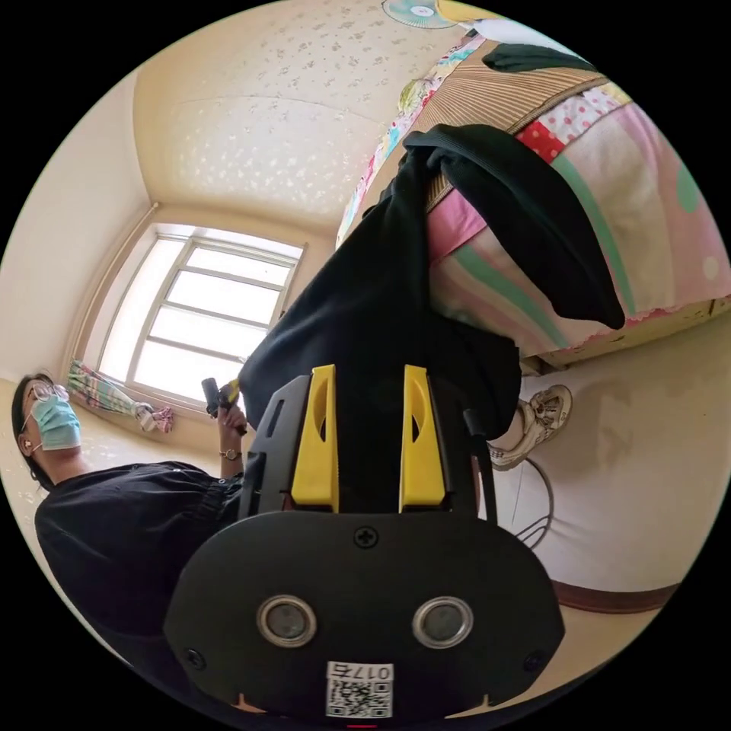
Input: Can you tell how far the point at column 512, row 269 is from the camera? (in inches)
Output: 7.9
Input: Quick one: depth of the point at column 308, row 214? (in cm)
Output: 176.7
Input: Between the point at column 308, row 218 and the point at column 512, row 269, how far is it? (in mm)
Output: 2304
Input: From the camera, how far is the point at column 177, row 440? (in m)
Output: 1.226
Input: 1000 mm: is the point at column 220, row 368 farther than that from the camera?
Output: yes
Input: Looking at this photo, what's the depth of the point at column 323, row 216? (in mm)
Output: 1786
